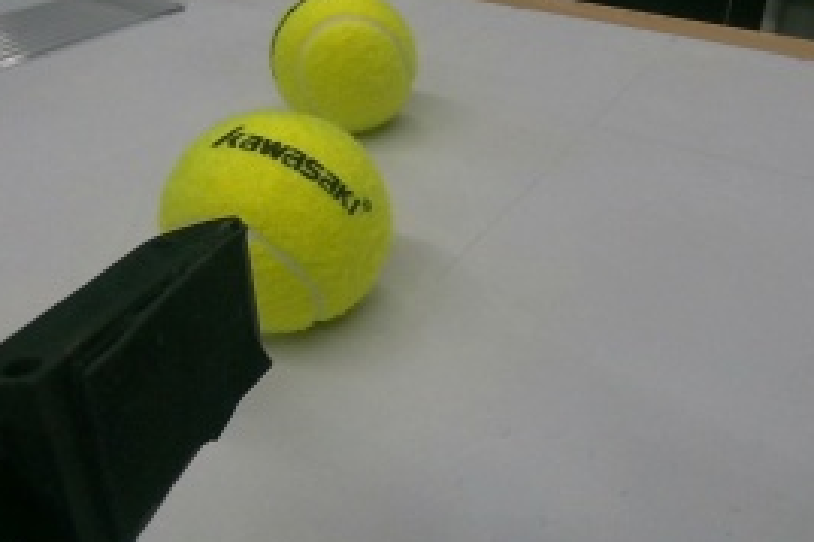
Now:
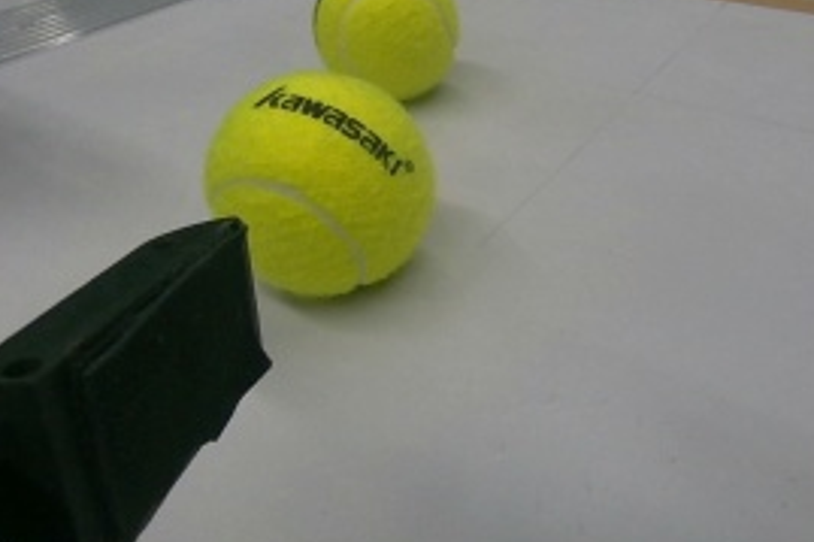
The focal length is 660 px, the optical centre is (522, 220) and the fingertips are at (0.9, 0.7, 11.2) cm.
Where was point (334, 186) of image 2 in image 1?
[292, 226]
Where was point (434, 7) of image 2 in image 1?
[392, 42]
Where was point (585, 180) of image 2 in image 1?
[541, 212]
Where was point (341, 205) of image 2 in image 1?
[299, 245]
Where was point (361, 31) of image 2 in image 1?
[319, 64]
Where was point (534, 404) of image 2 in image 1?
[493, 437]
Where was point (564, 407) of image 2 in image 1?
[524, 439]
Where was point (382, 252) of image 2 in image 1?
[340, 290]
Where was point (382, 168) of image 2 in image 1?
[341, 207]
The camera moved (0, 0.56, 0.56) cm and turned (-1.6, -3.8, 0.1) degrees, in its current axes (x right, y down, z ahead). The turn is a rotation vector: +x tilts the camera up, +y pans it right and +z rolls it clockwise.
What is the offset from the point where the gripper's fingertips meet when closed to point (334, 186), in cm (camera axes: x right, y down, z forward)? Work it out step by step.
Match in image 1: (292, 226)
Lens distortion: small
Without the rotation = (292, 226) rotated by (1.6, 3.8, -0.1) degrees = (340, 208)
Disparity in y = 208 - 186 = 22 px
Pixels from centre = 208 - 220 = -12 px
Depth = (focal length × move down - pixels from centre × move ahead) / disparity = (660 × 0.56 - (-12) × 0.56) / 22 = (369.6 - (-6.72)) / 22 = 376.32 / 22 = 17.1 cm
Right of the camera = (x - centre x) × depth / focal length = (334 - 522) × 17.1 / 660 = -4.9 cm
Down from the camera = (y - centre y) × depth / focal length = (186 - 220) × 17.1 / 660 = -0.9 cm
Offset = (right, down, depth) - fingertips = (-4.9, -0.9, 17.1) - (0.9, 0.7, 11.2) = (-5.8, -1.6, 5.9) cm
Between the fingers? no
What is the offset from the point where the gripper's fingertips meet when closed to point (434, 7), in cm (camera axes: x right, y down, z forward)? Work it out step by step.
Match in image 1: (392, 42)
Lens distortion: small
Without the rotation = (392, 42) rotated by (1.6, 3.8, -0.1) degrees = (436, 24)
Disparity in y = 24 - 7 = 17 px
Pixels from centre = 24 - 220 = -196 px
Depth = (focal length × move down - pixels from centre × move ahead) / disparity = (660 × 0.56 - (-196) × 0.56) / 17 = (369.6 - (-109.76)) / 17 = 479.36 / 17 = 28.2 cm
Right of the camera = (x - centre x) × depth / focal length = (434 - 522) × 28.2 / 660 = -3.8 cm
Down from the camera = (y - centre y) × depth / focal length = (7 - 220) × 28.2 / 660 = -9.1 cm
Offset = (right, down, depth) - fingertips = (-3.8, -9.1, 28.2) - (0.9, 0.7, 11.2) = (-4.7, -9.8, 17.0) cm
Between the fingers? no
